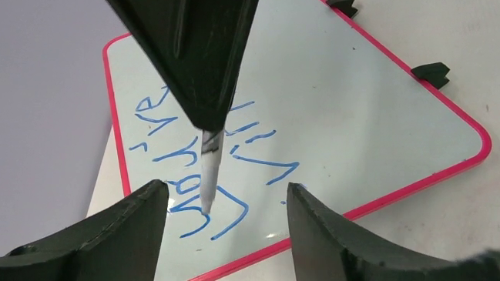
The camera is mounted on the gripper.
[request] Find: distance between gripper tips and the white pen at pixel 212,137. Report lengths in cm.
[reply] 2.4
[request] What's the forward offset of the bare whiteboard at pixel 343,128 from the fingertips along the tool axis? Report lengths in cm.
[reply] 11.0
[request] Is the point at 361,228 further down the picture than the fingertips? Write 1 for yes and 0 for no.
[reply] 1
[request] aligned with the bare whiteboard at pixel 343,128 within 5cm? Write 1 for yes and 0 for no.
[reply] 0
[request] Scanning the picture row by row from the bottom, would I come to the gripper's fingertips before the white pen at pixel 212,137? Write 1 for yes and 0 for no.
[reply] 1
